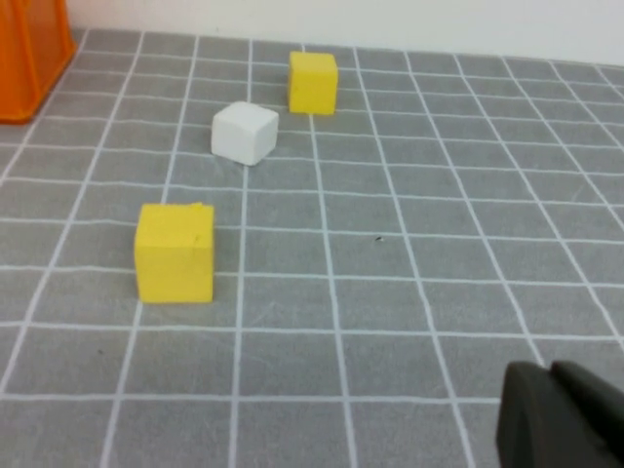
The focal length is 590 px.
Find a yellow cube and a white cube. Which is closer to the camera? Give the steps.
Yellow cube: at (174, 239), depth: about 27.7 cm
White cube: at (244, 127), depth: about 38.3 cm
Depths: 27.7 < 38.3
Closer: yellow cube
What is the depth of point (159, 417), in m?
0.246
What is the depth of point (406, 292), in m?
0.319
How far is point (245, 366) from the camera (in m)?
0.271
